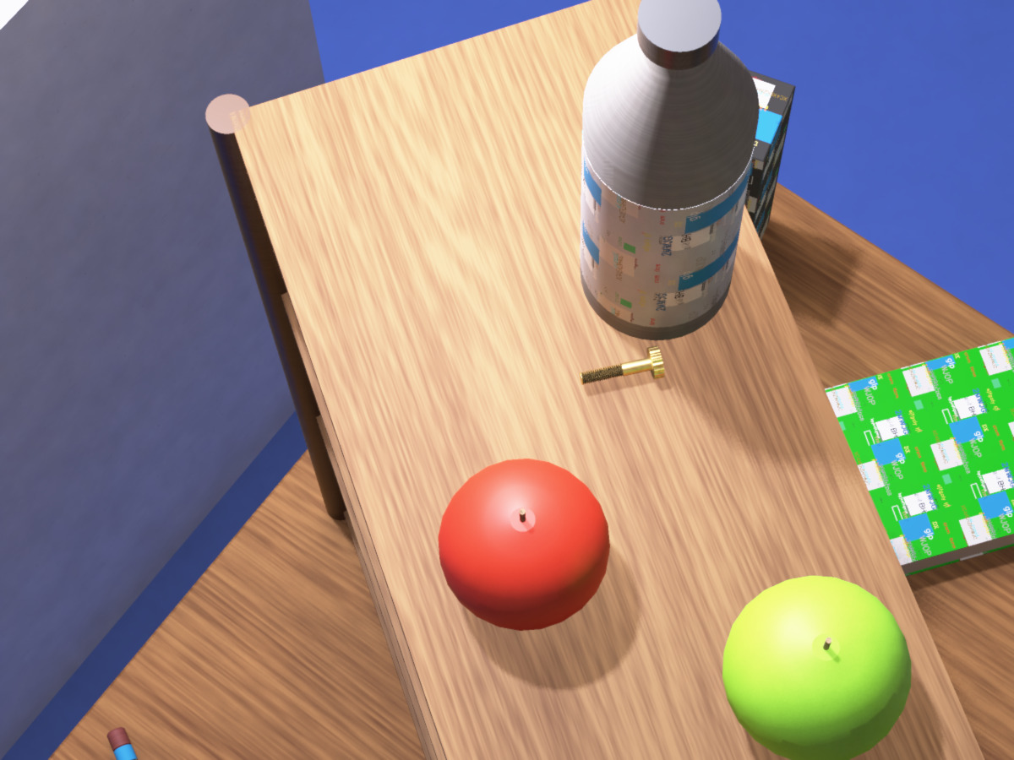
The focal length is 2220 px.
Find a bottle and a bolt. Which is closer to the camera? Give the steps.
Bottle: pixel (665, 171), depth ≈ 84.3 cm
Bolt: pixel (628, 368), depth ≈ 97.3 cm
Depths: 84.3 < 97.3
Closer to the camera: bottle
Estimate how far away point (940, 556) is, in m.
1.520
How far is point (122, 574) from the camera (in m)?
2.447
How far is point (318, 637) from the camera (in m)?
1.530
